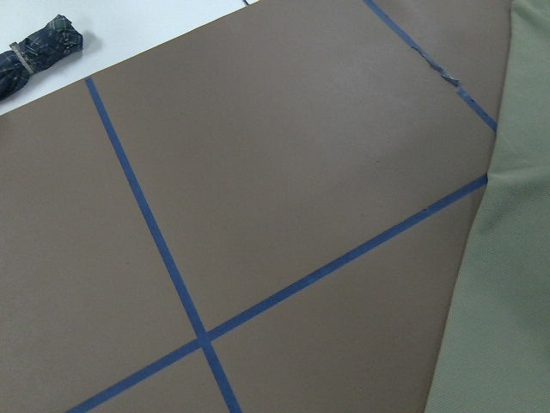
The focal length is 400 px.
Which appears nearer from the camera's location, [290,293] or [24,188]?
[290,293]

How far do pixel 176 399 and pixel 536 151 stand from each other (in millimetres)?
461

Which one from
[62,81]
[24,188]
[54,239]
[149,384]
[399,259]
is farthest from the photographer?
[62,81]

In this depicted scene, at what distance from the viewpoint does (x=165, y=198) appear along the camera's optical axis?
45.8 cm

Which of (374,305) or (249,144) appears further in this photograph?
(249,144)

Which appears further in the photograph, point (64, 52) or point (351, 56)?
point (64, 52)

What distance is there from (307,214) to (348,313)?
11.3cm

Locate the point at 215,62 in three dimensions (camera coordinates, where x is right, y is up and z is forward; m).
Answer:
(-0.082, 0.199, 0.543)

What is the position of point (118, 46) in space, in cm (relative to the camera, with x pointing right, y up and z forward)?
(-28.0, 28.8, 71.1)

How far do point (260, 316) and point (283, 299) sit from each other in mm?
27

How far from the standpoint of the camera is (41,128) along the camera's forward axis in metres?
0.51

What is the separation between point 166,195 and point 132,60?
0.740 ft

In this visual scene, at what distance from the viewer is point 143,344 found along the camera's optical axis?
0.39 metres

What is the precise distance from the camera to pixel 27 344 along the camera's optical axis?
15.61 inches

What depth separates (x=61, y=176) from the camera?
0.48 metres

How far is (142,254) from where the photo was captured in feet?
1.41

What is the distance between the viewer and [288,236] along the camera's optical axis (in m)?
0.43

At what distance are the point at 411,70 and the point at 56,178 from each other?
0.46 metres

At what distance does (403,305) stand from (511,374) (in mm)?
107

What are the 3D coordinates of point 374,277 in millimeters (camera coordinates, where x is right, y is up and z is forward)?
(99, -69, 403)

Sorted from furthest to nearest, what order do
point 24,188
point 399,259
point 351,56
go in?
point 351,56 > point 24,188 > point 399,259

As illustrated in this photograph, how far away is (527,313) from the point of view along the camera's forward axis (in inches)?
14.77

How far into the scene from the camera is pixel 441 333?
376 millimetres
